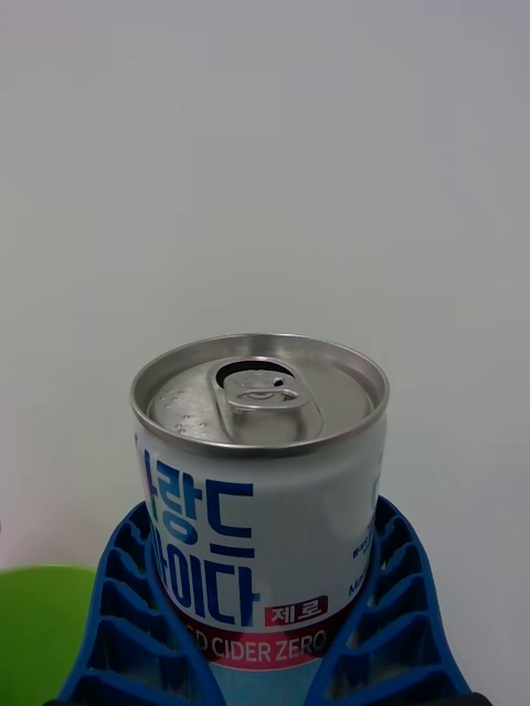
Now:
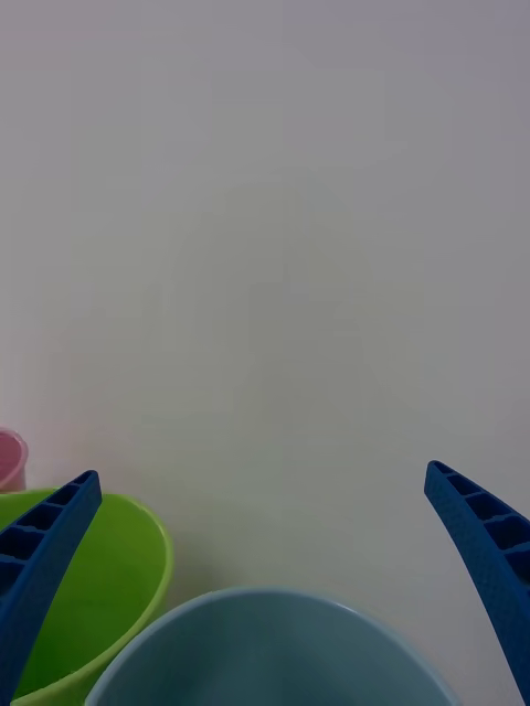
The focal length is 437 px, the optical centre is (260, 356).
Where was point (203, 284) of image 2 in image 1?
[170, 347]
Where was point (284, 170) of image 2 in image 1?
[246, 241]
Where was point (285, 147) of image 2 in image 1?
[247, 220]
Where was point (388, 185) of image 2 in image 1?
[344, 257]
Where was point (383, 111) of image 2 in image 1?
[337, 191]
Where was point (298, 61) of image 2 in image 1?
[258, 142]
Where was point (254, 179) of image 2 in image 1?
[218, 248]
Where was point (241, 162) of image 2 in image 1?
[205, 233]
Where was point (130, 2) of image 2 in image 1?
[98, 84]
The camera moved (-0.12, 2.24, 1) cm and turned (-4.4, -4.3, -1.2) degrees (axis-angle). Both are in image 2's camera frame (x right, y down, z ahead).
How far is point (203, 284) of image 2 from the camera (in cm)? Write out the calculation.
In image 1: (170, 347)
Lens distortion: small
With the camera's turn undone = (170, 347) rotated by (4.4, 4.3, 1.2) degrees = (204, 312)
Parallax in y = 312 − 284 = 28 px
Pixels from centre = 312 − 356 = -44 px
Depth = (focal length × move down − pixels from centre × move ahead) / parallax = (437 × 2.24 − (-44) × 1) / 28 = (978.88 − (-44)) / 28 = 1022.88 / 28 = 36.5 cm
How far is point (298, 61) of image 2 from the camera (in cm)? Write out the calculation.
In image 1: (258, 142)
Lens distortion: too large to triangulate
Depth by eye ≈ 30.4 cm
